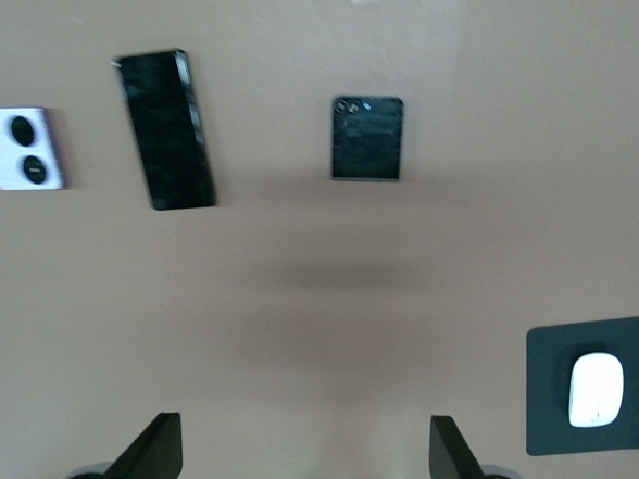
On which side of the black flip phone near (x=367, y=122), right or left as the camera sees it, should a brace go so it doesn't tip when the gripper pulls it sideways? left
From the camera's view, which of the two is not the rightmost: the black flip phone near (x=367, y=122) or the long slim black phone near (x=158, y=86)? the long slim black phone
